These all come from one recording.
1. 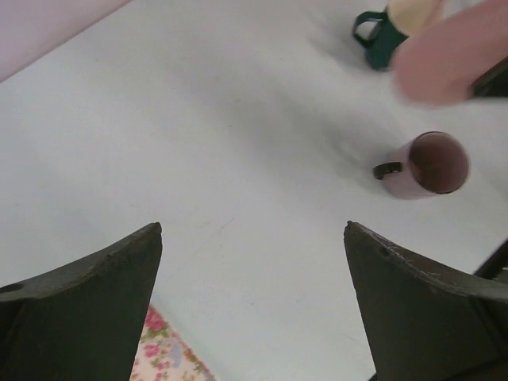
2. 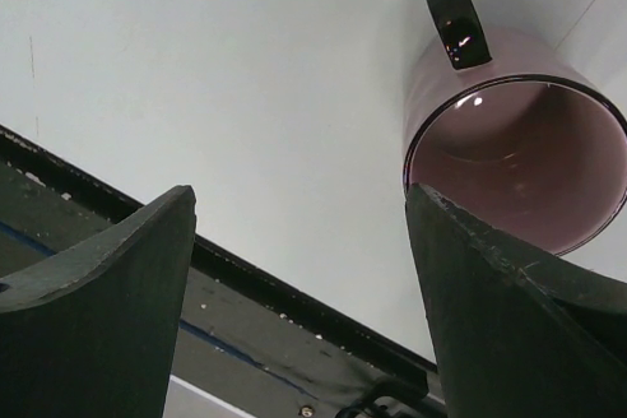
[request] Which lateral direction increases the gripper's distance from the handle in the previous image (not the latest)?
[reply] left
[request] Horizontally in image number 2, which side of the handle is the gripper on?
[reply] left
